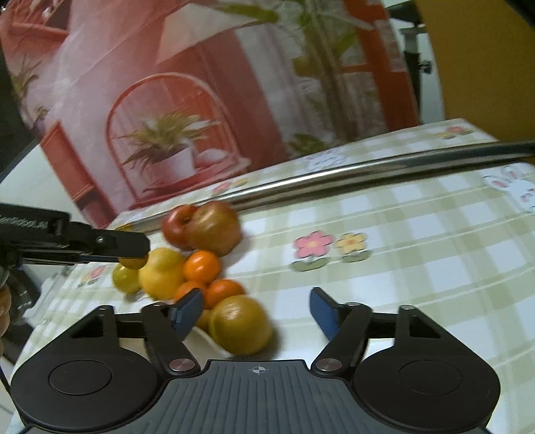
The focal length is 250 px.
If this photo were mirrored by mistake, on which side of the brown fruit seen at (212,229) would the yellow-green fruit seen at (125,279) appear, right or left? right
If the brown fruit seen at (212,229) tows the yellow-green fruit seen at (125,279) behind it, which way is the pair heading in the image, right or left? right
